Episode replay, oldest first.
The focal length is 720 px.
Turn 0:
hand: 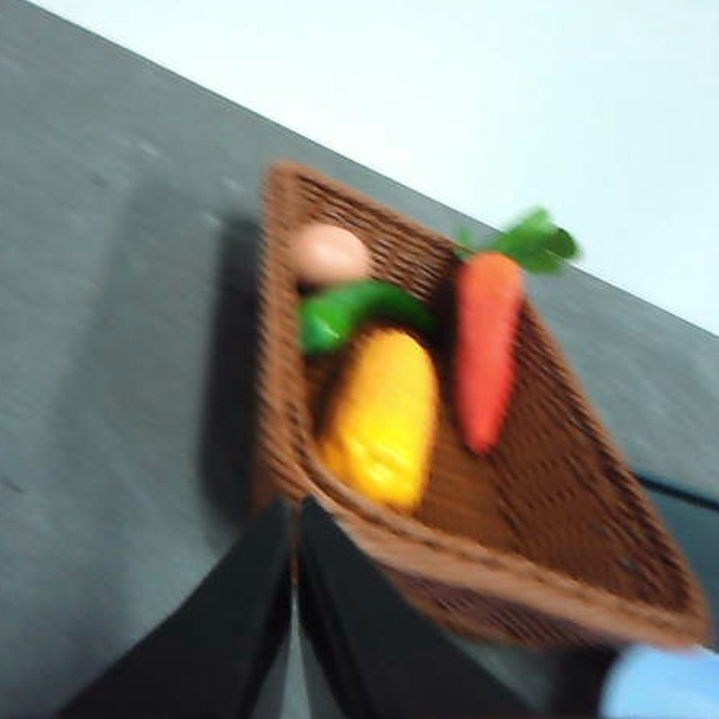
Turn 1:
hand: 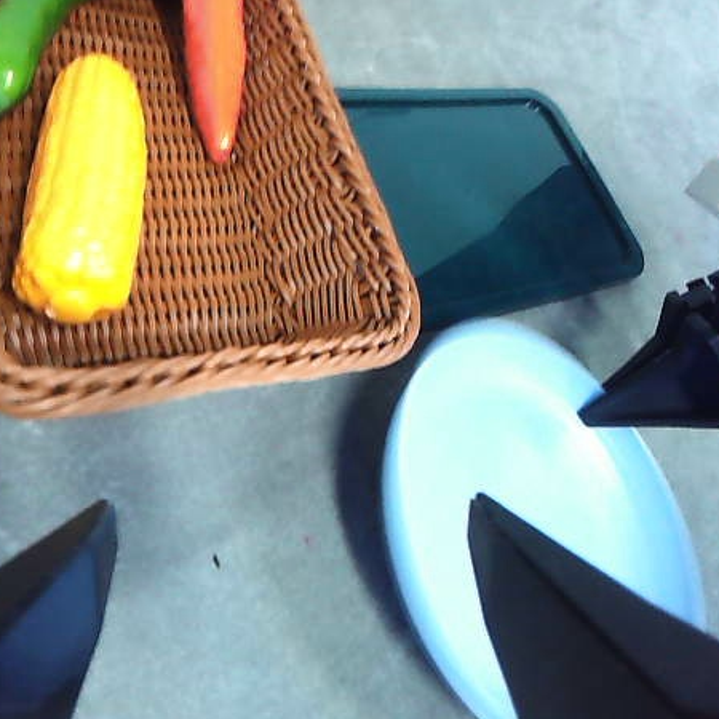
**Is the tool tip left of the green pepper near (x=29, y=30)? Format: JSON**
{"estimate": false}

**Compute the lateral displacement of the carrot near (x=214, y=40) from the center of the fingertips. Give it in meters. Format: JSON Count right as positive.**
{"right_m": -0.042}

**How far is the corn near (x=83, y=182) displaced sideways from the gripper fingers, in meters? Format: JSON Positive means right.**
{"right_m": -0.083}

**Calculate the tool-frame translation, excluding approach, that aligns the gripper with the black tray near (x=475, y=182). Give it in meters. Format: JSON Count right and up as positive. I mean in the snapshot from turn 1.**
{"right_m": 0.118, "up_m": 0.002}

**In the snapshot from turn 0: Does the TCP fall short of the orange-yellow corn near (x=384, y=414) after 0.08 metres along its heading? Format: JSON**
{"estimate": true}

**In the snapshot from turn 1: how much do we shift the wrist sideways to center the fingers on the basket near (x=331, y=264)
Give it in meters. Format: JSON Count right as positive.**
{"right_m": 0.016}

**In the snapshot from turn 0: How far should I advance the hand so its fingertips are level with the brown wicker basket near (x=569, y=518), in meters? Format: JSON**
{"estimate_m": 0.190}

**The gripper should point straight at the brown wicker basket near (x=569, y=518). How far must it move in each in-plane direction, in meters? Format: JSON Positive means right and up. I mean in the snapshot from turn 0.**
{"right_m": 0.129, "up_m": -0.129}

